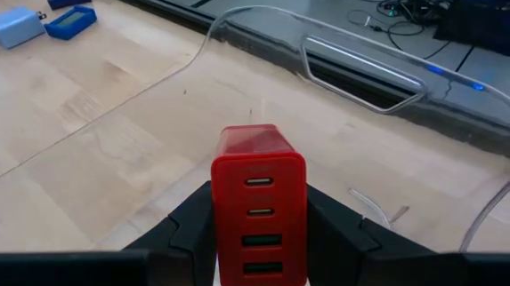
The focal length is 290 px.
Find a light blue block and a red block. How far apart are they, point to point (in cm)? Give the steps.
Light blue block: pixel (14, 26), depth ≈ 35.2 cm
Red block: pixel (257, 167), depth ≈ 8.2 cm
Gap across the image ≈ 31.1 cm
Depth gap = 35.2 − 8.2 = 27.0 cm
Straight-line distance = √(gap across the image² + depth gap²) = √(31.1² + 27.0²) = 41.2 cm
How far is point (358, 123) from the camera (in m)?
0.26
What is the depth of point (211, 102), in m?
0.28
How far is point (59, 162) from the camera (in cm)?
24.4
